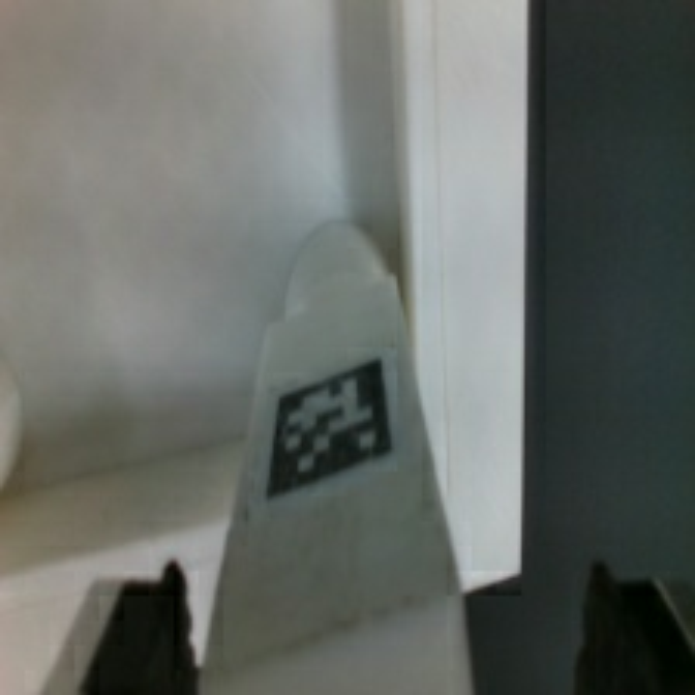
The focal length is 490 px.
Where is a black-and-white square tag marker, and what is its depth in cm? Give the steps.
Pixel: (339, 423)
Edge pixels: (273, 447), (387, 405)
Size in the image = √((387 - 273)² + (447 - 405)²) = 121 px
Real size ≈ 2.1 cm
Depth = focal length · real size / size in the image = 490 · 2.1 / 121 = 8.5 cm
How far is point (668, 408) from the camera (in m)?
0.167
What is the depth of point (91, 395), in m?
0.151
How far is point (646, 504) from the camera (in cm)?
17.6
